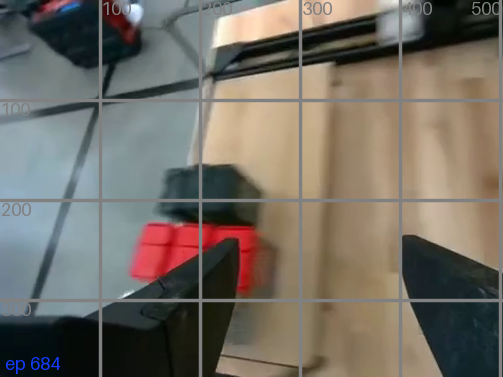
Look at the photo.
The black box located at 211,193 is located 28.0 centimetres from the end effector's fingertips.
